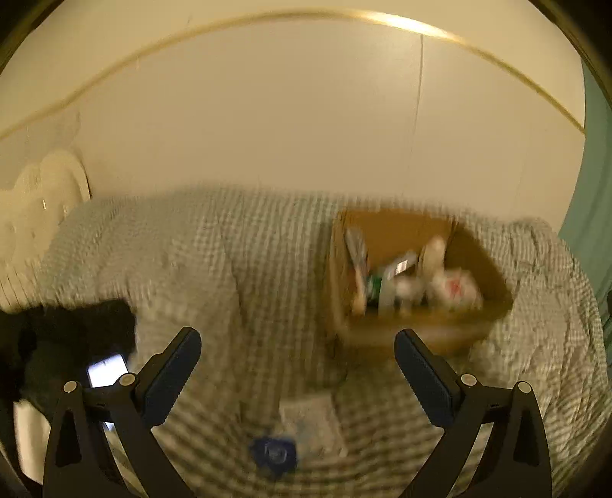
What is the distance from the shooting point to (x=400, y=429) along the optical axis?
0.212 m

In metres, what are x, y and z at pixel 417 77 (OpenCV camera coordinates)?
(0.270, -0.418, 0.364)

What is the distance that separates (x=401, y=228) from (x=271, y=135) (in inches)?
14.64

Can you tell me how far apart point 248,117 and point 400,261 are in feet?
1.568

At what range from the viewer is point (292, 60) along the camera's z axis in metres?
0.388

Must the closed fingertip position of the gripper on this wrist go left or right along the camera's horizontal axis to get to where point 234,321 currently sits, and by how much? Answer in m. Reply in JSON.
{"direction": "left", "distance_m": 0.097}

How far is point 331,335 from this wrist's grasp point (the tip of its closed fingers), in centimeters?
19.6

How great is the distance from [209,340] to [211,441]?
0.498ft

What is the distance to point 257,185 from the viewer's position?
60.2 centimetres

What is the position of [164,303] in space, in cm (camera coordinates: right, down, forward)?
(-20.5, 6.5, 31.2)

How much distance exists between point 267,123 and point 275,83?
10.6 centimetres

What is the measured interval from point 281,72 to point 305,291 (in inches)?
19.28

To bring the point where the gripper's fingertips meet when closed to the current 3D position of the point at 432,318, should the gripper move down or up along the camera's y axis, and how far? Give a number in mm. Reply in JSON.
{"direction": "down", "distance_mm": 34}

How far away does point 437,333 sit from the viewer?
0.260 meters

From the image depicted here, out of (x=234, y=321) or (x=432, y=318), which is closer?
(x=432, y=318)

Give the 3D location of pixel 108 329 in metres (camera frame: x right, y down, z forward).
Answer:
(-0.345, 0.124, 0.306)

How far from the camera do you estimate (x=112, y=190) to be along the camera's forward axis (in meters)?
0.658

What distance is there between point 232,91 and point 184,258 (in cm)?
41.4

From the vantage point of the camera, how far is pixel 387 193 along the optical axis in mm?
563

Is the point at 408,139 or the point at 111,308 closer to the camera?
the point at 111,308

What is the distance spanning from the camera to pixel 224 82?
43.2 centimetres

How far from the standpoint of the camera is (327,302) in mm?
358

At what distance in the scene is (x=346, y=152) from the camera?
51.7cm

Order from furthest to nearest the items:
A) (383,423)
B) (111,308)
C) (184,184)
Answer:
(184,184) → (111,308) → (383,423)

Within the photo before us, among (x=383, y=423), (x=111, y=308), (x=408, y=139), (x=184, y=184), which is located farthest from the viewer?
(x=184, y=184)

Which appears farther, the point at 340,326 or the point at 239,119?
the point at 239,119

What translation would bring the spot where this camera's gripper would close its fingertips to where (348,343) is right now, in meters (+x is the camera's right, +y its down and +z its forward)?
(0.060, 0.067, 0.141)
